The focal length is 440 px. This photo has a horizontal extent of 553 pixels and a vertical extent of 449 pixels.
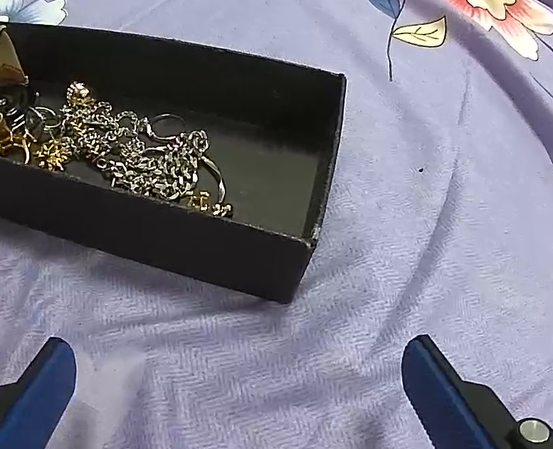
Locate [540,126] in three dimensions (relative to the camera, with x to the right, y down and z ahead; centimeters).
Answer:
(18.2, -6.5, 25.5)

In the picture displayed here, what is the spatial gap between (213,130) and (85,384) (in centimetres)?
13.3

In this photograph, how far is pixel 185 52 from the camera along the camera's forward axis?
0.189 metres

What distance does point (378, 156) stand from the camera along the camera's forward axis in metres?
0.212

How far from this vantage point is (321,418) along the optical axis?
0.140 metres

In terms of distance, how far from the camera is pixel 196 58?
19.2 cm

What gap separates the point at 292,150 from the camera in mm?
211

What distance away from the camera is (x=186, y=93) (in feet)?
0.683

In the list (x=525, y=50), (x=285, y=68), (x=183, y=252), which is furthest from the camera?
(x=525, y=50)

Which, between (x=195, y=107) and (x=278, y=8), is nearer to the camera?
(x=195, y=107)

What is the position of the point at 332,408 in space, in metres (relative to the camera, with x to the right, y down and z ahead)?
(0.020, 0.064, 0.142)

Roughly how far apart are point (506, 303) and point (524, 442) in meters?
0.123

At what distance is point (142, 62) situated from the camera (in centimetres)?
19.7

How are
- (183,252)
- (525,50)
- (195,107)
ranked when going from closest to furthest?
(183,252), (195,107), (525,50)

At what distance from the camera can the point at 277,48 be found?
0.260 m

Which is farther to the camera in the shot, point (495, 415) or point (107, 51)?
point (107, 51)

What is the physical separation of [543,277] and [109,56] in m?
0.250

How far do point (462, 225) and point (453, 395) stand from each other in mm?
119

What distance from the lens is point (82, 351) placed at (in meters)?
0.143

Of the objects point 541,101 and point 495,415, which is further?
point 541,101

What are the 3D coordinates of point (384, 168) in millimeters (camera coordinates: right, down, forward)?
(53, -27, 208)

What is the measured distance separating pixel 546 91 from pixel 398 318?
0.251 m

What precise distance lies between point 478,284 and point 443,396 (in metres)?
0.101
